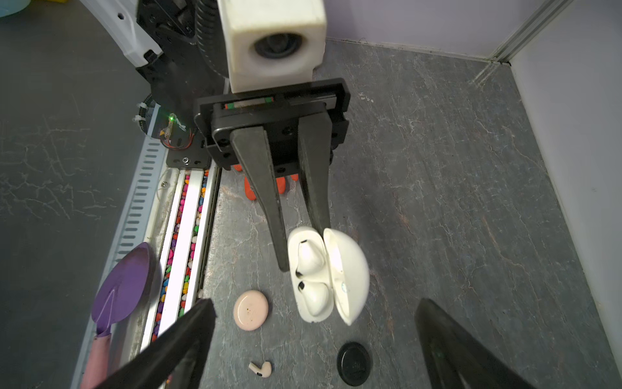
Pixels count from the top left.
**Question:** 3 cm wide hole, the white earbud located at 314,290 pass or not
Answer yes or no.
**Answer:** yes

